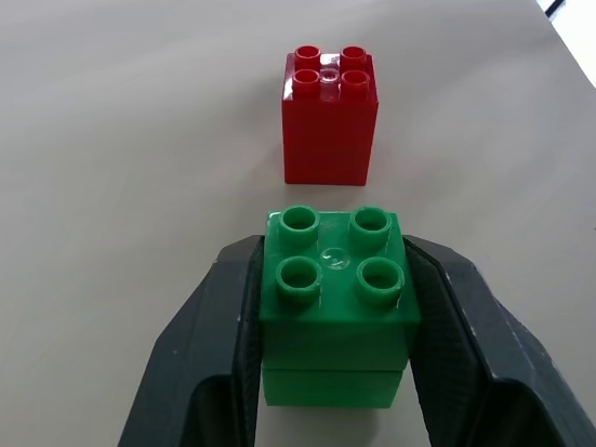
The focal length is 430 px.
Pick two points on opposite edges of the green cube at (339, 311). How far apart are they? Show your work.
Real size ≈ 4.5 cm
Edge pixels: (338, 406), (341, 212)
Size in the image = sqrt((341 - 338)^2 + (406 - 212)^2) = 194 px
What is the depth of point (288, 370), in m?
0.090
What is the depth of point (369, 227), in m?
0.095
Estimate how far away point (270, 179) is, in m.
0.171
